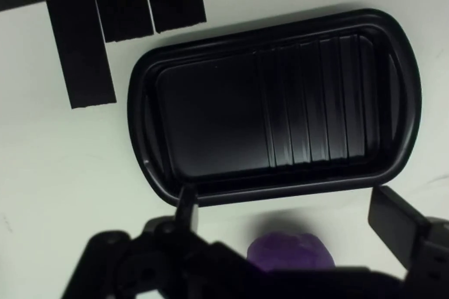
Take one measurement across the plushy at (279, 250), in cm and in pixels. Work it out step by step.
Actual span ≈ 7.8 cm
Edges: (247, 252), (327, 249)
Apparent span = √((327 − 247)² + (252 − 249)²) = 80 px
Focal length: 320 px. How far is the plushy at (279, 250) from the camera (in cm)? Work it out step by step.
Depth = focal length × actual span / apparent span = 320 × 7.8 / 80 = 31.2 cm
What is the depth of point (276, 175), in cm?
32.1
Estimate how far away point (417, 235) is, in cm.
11.6
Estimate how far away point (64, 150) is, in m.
0.348
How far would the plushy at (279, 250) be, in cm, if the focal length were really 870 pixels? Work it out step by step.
Depth = focal length × actual span / apparent span = 870 × 7.8 / 80 = 84.8 cm
